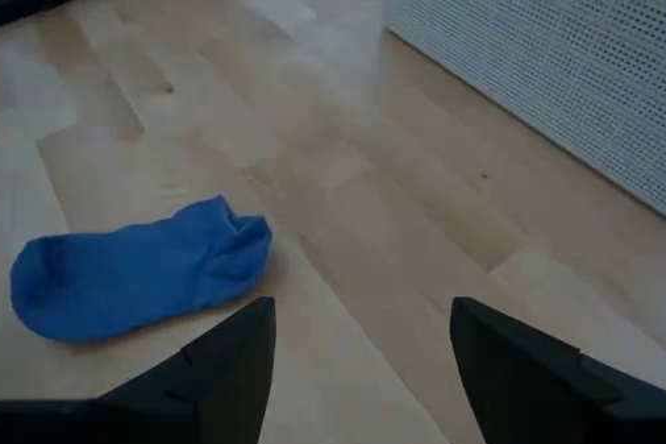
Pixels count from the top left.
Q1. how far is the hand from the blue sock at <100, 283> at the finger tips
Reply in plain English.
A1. The gap between the jaw tips and the blue sock at <100, 283> is about 230 mm.

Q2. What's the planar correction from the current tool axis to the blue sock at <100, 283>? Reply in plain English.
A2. The sideways and vertical offset from the gripper's axis to the blue sock at <100, 283> is 155 mm to the left and 70 mm down.

